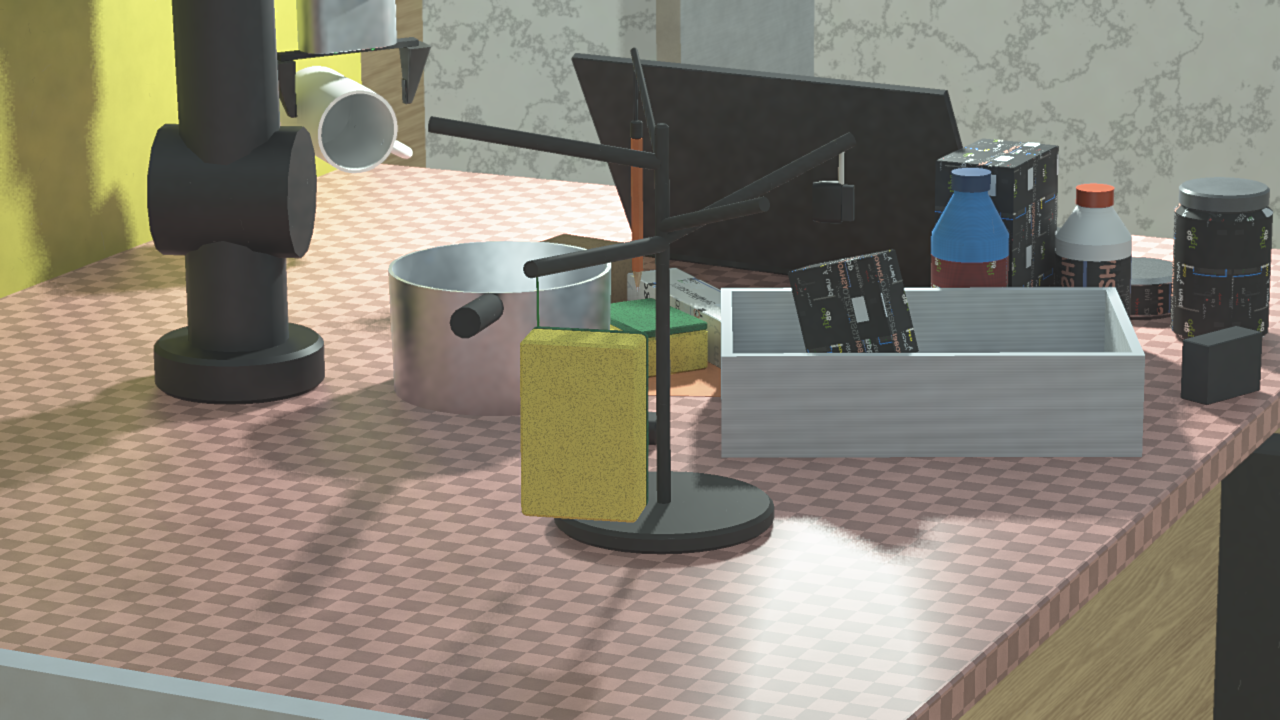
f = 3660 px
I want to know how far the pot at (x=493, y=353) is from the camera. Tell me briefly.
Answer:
Approximately 2.72m.
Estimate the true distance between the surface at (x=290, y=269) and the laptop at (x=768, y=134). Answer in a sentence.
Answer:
That's roughly 0.45m.
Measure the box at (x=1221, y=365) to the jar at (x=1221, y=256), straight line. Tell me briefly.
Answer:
approx 0.16m
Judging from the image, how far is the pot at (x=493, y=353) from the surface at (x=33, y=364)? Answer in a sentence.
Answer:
I'd say 0.40m.
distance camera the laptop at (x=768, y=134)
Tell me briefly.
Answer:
Roughly 3.04m.
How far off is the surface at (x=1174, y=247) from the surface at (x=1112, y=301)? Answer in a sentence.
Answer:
My estimate is 0.19m.
